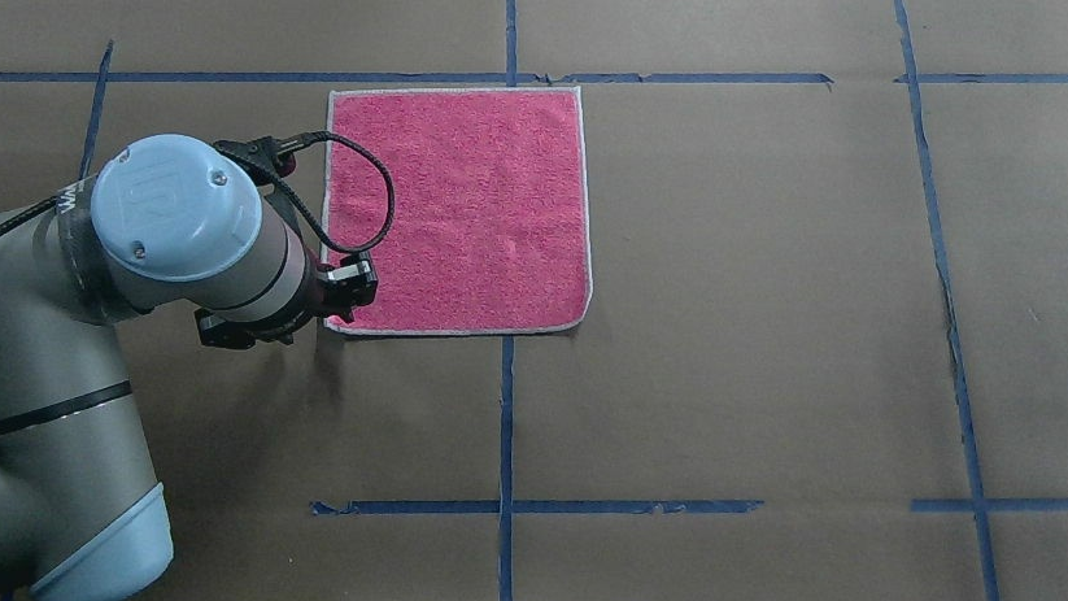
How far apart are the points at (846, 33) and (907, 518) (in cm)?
46.4
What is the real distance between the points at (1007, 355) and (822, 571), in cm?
25.6
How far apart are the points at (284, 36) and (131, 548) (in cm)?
54.9
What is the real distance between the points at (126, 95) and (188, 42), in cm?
7.9
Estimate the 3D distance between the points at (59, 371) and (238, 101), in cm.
44.5
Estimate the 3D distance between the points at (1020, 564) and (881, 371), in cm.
18.1
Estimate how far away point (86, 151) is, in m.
0.86
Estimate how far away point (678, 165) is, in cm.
86.3
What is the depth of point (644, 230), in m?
0.84
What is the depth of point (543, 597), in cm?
73.1
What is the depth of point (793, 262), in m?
0.83
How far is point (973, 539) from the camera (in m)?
0.75
